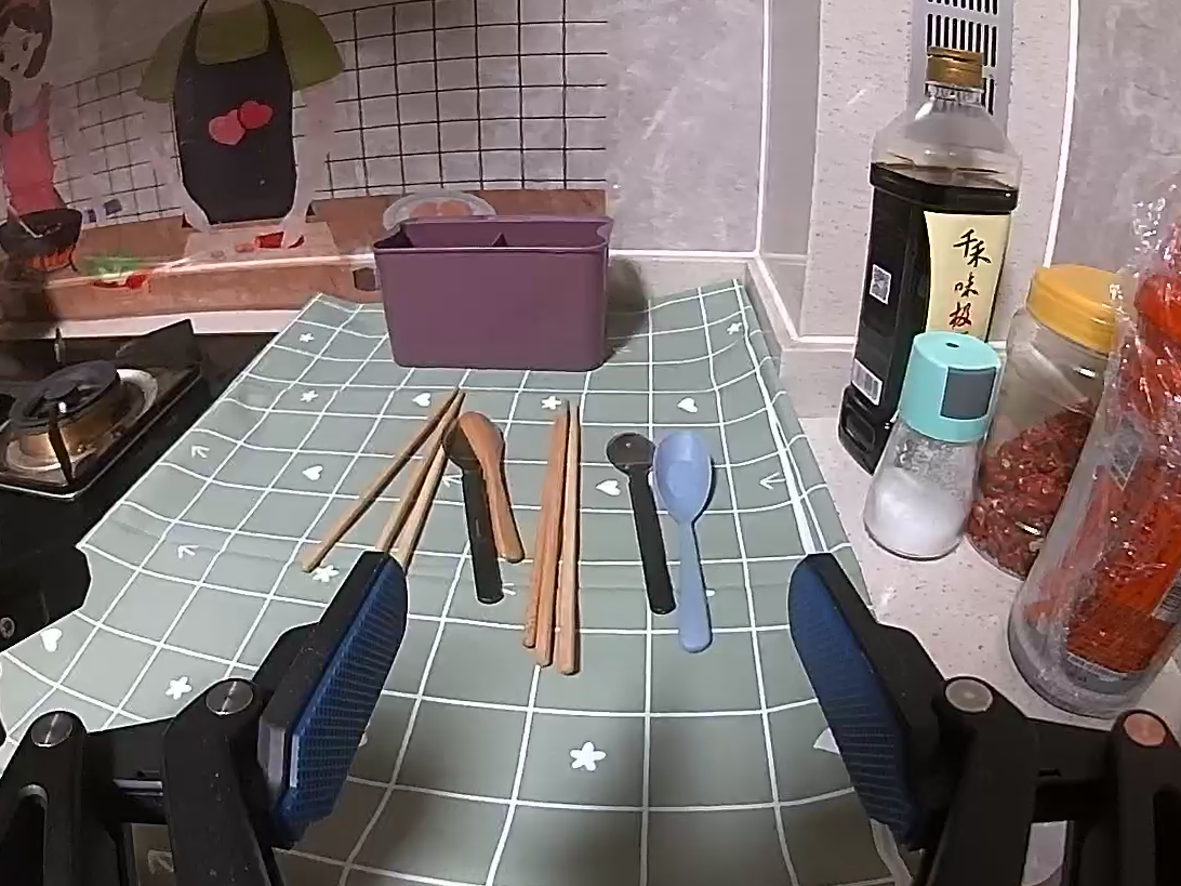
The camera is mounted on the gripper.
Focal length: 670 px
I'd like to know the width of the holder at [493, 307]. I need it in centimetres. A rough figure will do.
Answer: 18 cm
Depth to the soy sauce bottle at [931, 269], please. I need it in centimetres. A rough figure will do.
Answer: 33 cm
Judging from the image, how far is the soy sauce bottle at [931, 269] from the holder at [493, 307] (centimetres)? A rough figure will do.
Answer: 32 cm
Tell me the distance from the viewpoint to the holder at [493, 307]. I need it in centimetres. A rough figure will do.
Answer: 52 cm
